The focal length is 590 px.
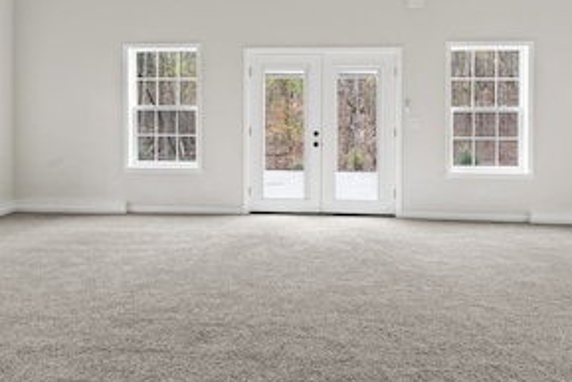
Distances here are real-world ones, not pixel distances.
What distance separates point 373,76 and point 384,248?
2178mm

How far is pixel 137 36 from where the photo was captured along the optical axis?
6446 mm

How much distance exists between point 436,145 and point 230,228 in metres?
2.35

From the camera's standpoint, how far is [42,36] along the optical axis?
6523 mm

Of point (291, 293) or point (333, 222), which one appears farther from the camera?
point (333, 222)

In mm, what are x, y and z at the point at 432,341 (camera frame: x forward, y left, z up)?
(3042, -733, -733)

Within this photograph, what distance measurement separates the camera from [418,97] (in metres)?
6.24

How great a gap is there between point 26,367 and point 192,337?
76cm

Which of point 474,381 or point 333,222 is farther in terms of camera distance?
point 333,222

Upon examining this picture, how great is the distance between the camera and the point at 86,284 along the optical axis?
13.3 ft

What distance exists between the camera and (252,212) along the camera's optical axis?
21.9 ft

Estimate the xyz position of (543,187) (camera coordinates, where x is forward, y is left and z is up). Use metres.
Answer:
(6.18, -2.71, 0.06)

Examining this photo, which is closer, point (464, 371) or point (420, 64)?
point (464, 371)

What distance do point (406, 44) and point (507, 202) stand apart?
6.52 feet

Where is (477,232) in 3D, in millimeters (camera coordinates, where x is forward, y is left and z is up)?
(5684, -1836, -377)

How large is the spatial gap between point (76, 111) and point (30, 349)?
4.16 meters

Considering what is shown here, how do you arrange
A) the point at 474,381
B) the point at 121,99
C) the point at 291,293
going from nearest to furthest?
the point at 474,381 → the point at 291,293 → the point at 121,99

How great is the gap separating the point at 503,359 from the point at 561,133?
13.1 ft

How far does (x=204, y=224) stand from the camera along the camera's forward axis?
20.0 feet

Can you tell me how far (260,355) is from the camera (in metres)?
2.87

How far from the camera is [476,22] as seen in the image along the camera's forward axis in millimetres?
6042

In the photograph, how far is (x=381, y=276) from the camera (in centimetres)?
424

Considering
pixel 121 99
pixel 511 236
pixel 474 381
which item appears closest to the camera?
pixel 474 381
